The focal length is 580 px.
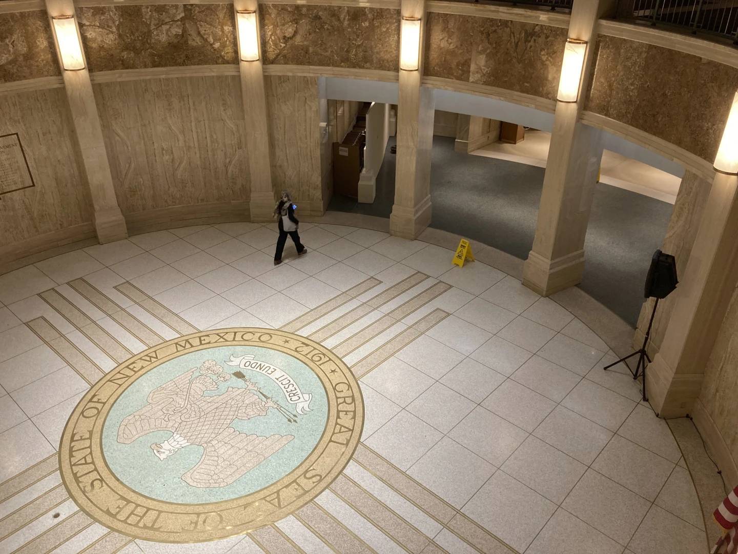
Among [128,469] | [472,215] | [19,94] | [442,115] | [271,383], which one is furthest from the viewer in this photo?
[442,115]

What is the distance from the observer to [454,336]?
26.7 feet

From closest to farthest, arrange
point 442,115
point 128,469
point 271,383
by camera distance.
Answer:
point 128,469
point 271,383
point 442,115

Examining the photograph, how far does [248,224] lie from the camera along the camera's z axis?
436 inches

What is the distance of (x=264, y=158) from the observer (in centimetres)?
1066

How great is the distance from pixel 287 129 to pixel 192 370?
5116 millimetres

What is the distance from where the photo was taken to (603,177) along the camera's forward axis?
14086mm

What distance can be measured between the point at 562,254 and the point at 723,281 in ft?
9.96

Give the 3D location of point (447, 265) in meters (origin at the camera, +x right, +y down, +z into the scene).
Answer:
(1.33, -0.20, 9.88)

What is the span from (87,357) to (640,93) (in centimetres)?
769

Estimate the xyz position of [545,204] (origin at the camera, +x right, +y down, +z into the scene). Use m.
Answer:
(2.64, -1.09, 8.72)

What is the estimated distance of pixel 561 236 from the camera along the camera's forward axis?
8812 mm

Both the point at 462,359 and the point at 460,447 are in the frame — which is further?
the point at 462,359

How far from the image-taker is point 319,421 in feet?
22.0

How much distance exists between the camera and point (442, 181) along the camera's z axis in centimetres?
1353

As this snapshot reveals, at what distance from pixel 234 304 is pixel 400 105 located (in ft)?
14.0

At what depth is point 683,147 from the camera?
6441mm

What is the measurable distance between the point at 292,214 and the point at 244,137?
2.26m

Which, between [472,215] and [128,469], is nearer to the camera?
[128,469]

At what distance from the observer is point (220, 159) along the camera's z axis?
426 inches

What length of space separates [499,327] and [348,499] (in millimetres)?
3619

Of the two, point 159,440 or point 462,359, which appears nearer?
point 159,440

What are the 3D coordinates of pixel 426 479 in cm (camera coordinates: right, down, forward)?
(59, 209, 599)
